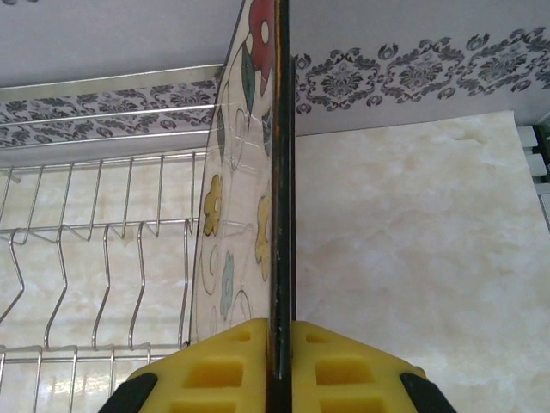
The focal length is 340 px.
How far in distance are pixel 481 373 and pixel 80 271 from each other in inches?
13.81

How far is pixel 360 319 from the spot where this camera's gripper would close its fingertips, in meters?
0.20

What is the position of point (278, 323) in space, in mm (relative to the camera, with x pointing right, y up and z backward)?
(1, -22, -66)

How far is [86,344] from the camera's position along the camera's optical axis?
0.29 meters

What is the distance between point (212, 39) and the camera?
212mm

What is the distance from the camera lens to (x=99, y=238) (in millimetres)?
319

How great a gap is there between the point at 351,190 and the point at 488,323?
0.15m

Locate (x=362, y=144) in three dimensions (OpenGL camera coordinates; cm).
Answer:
(8.2, 6.2, -31.9)

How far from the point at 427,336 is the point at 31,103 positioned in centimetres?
36.0

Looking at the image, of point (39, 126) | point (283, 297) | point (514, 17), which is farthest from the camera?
point (39, 126)

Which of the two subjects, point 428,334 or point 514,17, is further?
point 428,334

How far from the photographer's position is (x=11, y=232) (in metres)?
0.33

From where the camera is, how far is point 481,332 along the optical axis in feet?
0.87

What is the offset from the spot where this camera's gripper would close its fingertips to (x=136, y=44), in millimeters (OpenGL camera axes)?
(-88, 140, -118)

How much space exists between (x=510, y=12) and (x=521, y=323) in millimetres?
224

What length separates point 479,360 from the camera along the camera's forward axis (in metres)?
0.26

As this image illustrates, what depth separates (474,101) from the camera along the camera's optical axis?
0.29 meters

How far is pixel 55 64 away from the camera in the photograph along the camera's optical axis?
22.2cm

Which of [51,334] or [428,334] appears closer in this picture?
[428,334]

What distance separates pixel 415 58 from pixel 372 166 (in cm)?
10.0

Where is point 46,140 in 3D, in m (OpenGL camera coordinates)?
(-0.210, 0.064, -0.307)

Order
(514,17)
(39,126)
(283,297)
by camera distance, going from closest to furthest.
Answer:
(283,297)
(514,17)
(39,126)

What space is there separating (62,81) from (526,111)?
0.39 m

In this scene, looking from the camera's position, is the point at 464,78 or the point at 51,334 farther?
the point at 51,334

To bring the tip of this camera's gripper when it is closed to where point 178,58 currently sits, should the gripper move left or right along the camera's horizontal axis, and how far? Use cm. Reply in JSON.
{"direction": "left", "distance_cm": 6.5}

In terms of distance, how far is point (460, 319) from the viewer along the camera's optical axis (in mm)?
269

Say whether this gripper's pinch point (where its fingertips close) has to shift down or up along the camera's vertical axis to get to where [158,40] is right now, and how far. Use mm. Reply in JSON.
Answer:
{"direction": "up", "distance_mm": 141}
